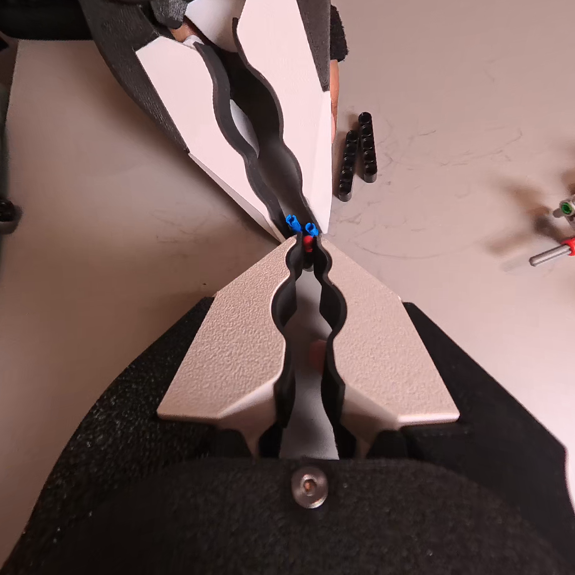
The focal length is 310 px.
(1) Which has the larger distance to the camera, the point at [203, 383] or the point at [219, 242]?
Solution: the point at [219, 242]
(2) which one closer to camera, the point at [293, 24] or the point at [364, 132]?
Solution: the point at [293, 24]
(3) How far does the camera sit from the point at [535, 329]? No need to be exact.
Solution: 13 cm
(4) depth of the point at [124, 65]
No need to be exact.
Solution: 13 cm
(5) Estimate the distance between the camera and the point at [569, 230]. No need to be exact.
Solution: 14 cm
